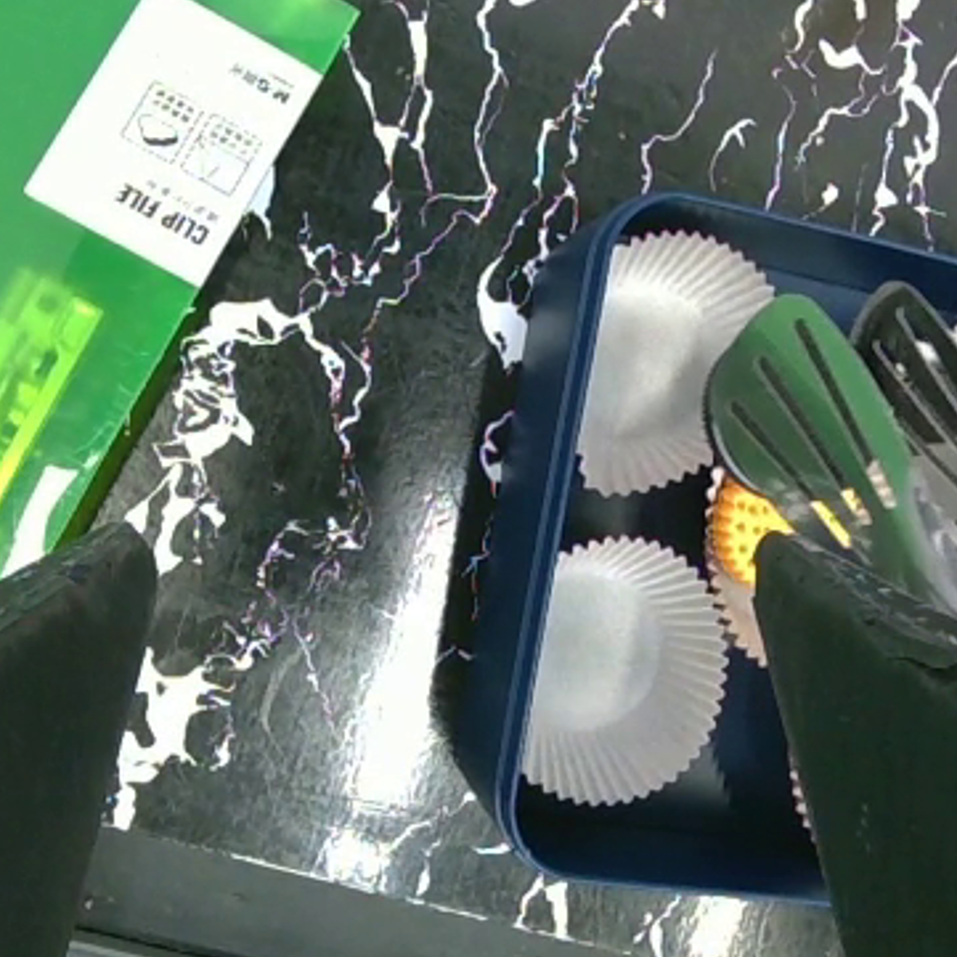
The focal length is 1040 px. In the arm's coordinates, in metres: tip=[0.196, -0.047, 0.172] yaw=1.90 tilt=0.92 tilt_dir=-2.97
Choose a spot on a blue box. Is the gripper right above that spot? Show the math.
Blue box: pixel (714, 839)
Spot straight below the gripper: (349, 507)
Gap right in the image ≈ 0.117 m
Gap up in the image ≈ -0.105 m
Image right, in the arm's axes = (cos(yaw), sin(yaw)) = (cos(1.90), sin(1.90)) = (-0.323, 0.946)
Image up, in the arm's axes = (-sin(yaw), cos(yaw)) = (-0.946, -0.323)
Move = gap right * image right + gap up * image up = 0.117 * (-0.323, 0.946) + (-0.105) * (-0.946, -0.323) = (0.062, 0.145) m
New position = tip + move = (0.196, -0.047) + (0.062, 0.145) = (0.258, 0.098) m
Length of the move = sqrt(0.062^2 + 0.145^2) = 0.158 m
Lined up (within 0.02 m)? 0.158 >= 0.02, so no
